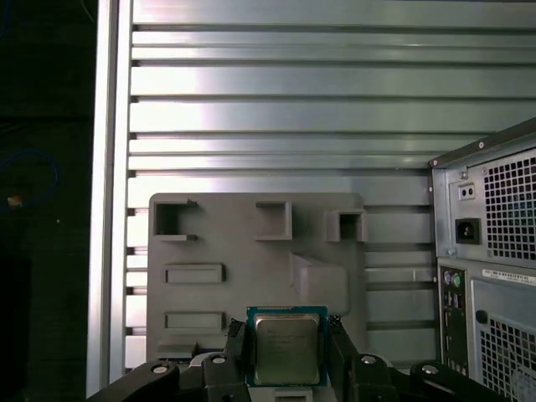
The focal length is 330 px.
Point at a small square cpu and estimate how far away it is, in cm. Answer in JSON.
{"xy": [289, 334], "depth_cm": 14.7}
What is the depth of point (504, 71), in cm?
36.5
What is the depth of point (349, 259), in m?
0.34
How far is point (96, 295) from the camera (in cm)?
33.2
